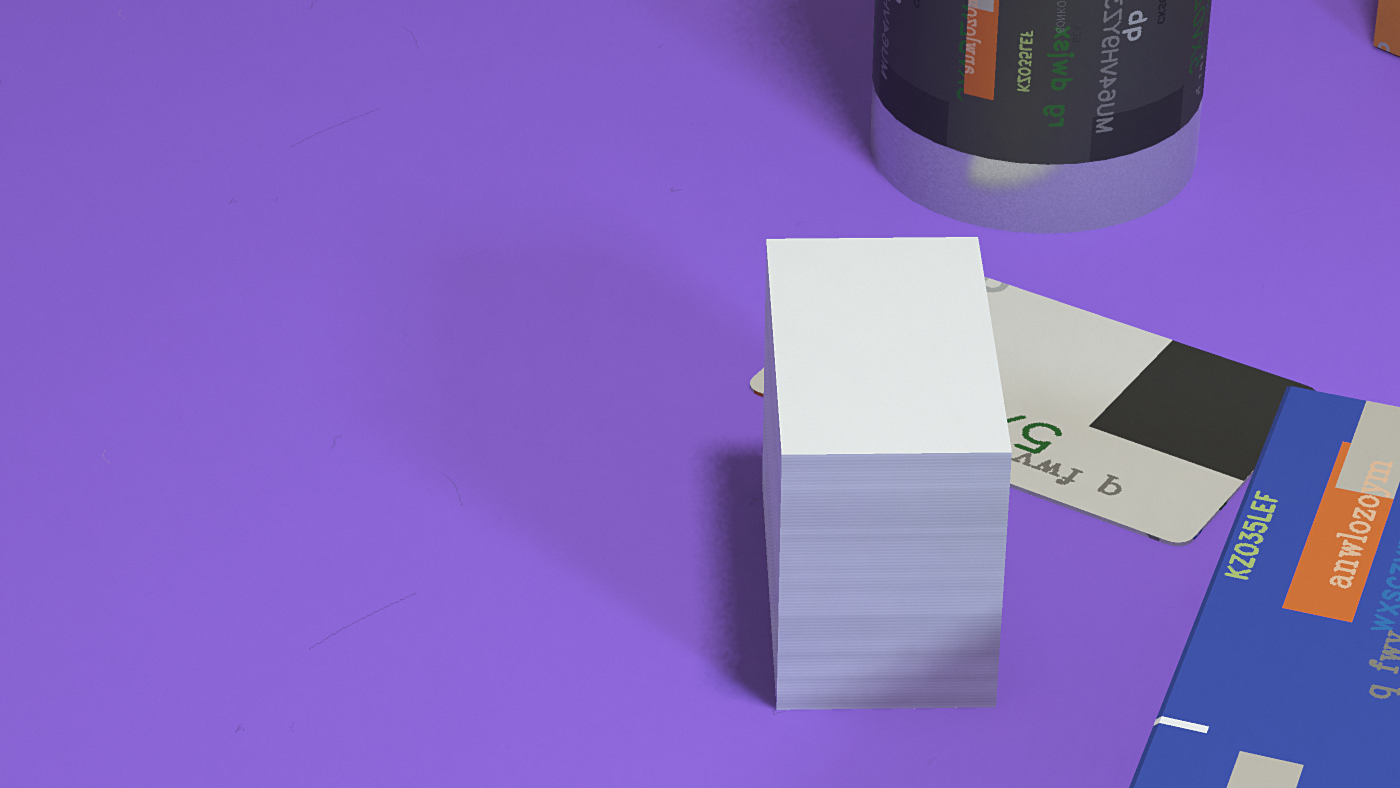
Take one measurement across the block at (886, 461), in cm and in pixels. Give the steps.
Actual size ≈ 7.7 cm
Opposite edges: (884, 238), (889, 708)
Size in pixels = √((889 − 884)² + (708 − 238)²) = 470 px
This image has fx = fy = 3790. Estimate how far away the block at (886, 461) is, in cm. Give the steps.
Distance = focal length × actual size / size in pixels = 3790 × 7.7 / 470 = 62.1 cm
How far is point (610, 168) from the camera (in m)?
0.725
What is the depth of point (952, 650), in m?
0.585
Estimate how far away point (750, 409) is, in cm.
65.9
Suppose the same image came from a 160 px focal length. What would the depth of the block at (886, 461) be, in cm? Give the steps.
Distance = focal length × actual size / size in pixels = 160 × 7.7 / 470 = 2.6 cm
